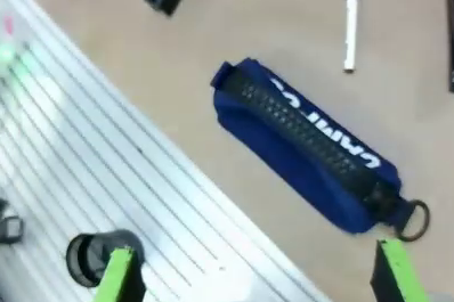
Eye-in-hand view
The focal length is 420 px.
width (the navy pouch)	0.08 m.
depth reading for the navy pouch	0.36 m.
